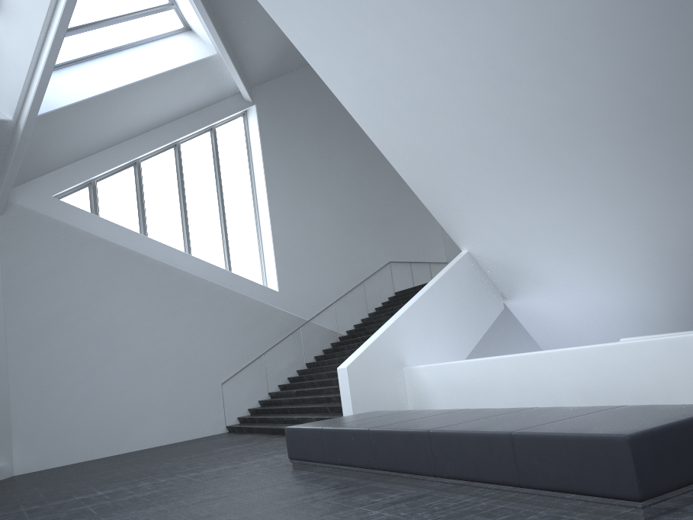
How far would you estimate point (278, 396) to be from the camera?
60.7ft

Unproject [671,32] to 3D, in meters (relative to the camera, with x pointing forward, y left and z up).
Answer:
(7.92, -3.84, 2.69)

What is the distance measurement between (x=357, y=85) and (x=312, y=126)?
374 inches

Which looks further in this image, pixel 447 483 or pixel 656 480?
pixel 447 483

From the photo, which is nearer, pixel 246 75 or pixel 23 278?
pixel 23 278

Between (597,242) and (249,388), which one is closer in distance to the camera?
(597,242)

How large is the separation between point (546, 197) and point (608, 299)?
3.60 meters

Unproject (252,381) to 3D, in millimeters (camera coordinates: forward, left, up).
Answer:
(18759, 2592, -3363)

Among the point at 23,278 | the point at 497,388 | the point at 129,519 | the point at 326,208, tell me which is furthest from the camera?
the point at 326,208

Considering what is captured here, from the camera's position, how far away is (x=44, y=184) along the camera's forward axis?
15840mm

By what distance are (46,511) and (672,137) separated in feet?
32.0

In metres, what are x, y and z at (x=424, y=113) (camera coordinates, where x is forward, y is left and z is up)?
(12.63, -1.46, 2.75)

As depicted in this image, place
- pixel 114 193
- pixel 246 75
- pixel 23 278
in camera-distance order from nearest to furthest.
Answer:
pixel 23 278 < pixel 114 193 < pixel 246 75

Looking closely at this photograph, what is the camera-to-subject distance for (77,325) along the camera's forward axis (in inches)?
618

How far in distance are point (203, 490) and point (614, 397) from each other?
556cm

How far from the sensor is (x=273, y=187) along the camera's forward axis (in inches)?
817

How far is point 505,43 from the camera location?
9747 millimetres

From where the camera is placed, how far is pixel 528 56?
31.7ft

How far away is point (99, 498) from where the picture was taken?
9148mm

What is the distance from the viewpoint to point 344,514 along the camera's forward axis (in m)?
5.98

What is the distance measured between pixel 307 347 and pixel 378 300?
146 inches

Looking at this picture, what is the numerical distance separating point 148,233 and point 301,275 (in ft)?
16.0

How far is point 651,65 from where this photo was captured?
852 centimetres
